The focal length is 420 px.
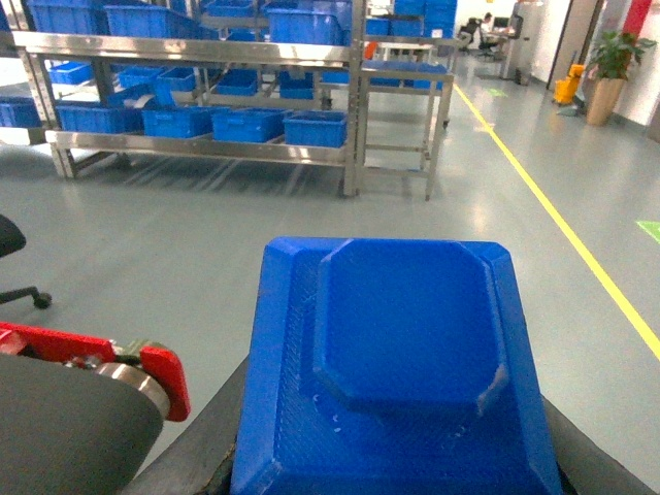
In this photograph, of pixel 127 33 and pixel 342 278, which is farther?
pixel 127 33

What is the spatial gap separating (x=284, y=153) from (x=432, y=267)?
252.5cm

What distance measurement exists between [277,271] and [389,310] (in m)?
0.020

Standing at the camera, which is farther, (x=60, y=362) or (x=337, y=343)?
(x=60, y=362)

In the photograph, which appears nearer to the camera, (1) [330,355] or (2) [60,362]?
(1) [330,355]

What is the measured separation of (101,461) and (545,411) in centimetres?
37.5

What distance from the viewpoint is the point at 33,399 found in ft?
1.156

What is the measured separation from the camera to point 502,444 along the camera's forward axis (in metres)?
0.062

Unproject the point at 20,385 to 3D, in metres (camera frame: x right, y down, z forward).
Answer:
(-0.280, 0.111, 0.364)

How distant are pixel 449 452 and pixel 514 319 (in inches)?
0.94

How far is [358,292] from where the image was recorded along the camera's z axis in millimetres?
66

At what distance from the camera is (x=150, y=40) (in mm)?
2232

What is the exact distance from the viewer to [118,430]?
357mm

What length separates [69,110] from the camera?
8.111 feet

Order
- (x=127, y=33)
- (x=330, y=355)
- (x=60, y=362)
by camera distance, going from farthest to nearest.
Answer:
(x=127, y=33) → (x=60, y=362) → (x=330, y=355)

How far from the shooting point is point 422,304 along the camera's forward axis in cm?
6.6

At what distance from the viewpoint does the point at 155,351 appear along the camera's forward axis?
0.403 m

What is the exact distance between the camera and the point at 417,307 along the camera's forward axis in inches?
2.60

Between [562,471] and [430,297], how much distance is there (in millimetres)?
33

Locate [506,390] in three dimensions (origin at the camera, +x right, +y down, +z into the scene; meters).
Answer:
(0.026, 0.020, 0.064)

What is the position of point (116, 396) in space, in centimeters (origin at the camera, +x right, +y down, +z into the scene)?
(-20.0, 12.4, 37.2)

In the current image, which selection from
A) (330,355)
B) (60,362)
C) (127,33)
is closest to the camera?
(330,355)

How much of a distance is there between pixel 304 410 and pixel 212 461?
0.016m
